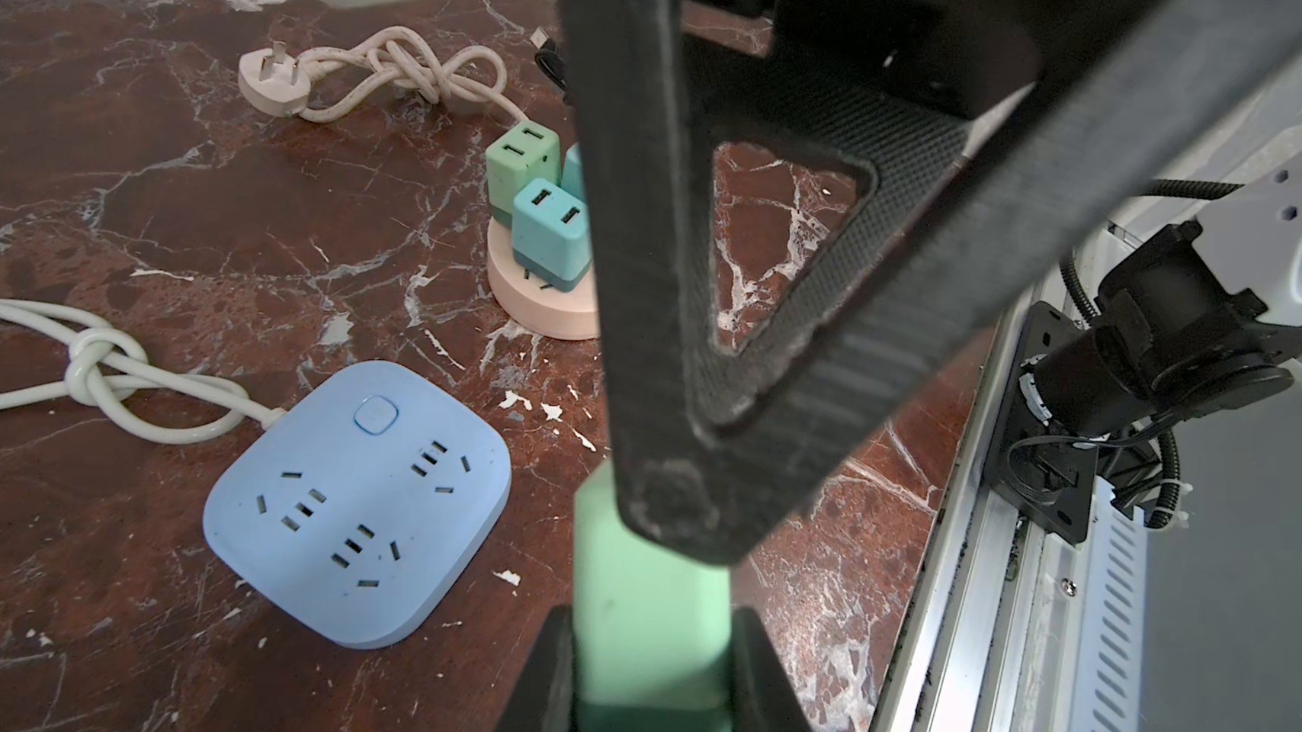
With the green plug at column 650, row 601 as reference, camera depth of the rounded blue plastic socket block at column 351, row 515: farther.
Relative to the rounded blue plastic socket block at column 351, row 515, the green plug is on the right in the image.
